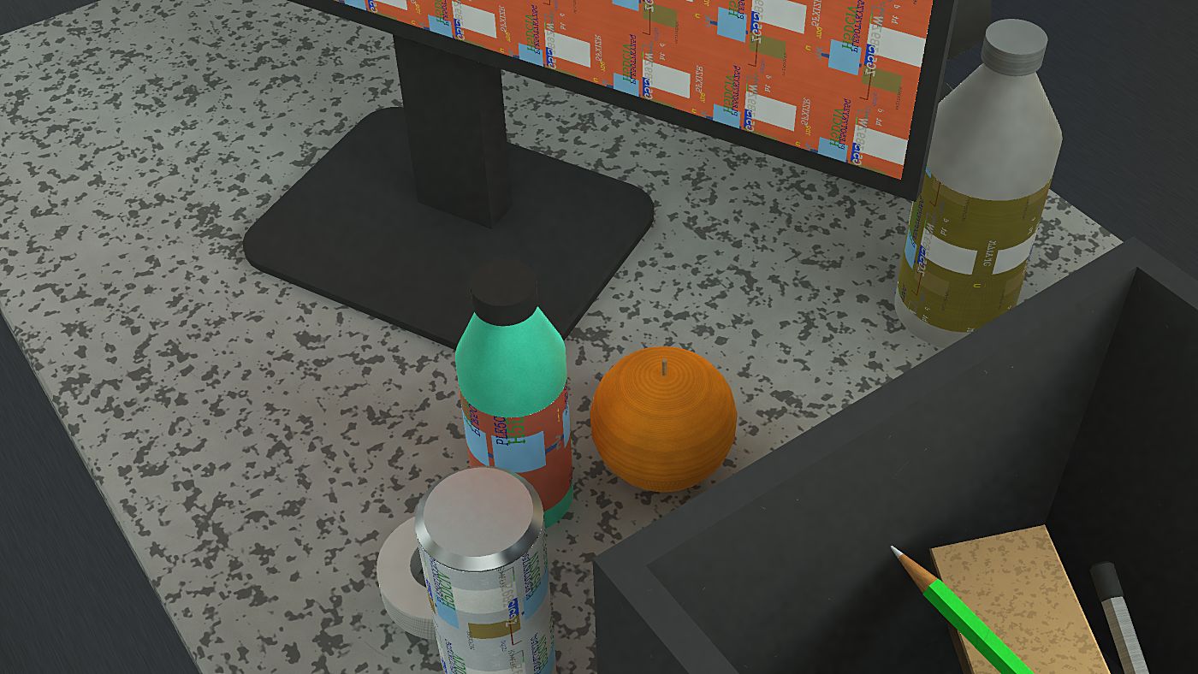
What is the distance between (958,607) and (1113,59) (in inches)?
78.39

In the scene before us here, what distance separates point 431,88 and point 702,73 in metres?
0.192

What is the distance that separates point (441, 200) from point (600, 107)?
15.3 centimetres

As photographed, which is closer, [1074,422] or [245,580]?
[1074,422]

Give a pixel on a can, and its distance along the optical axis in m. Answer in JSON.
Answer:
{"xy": [487, 572], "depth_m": 0.566}

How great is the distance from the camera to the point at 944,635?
685mm

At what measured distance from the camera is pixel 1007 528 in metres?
0.644

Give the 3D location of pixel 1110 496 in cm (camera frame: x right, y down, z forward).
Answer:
(22.5, 7.0, 62.2)

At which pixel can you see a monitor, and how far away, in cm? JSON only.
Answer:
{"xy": [559, 213], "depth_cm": 88.7}

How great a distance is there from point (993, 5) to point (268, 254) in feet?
6.002

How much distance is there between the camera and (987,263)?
2.507 ft

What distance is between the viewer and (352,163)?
3.033 ft

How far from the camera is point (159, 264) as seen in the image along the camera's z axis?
87.7 cm

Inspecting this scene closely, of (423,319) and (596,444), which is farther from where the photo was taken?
(423,319)

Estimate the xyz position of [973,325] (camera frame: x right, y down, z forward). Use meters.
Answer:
(0.212, -0.007, 0.800)

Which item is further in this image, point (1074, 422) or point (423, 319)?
point (423, 319)

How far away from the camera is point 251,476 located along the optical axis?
30.05 inches

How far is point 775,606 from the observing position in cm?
54.1

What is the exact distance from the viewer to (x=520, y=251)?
2.837ft
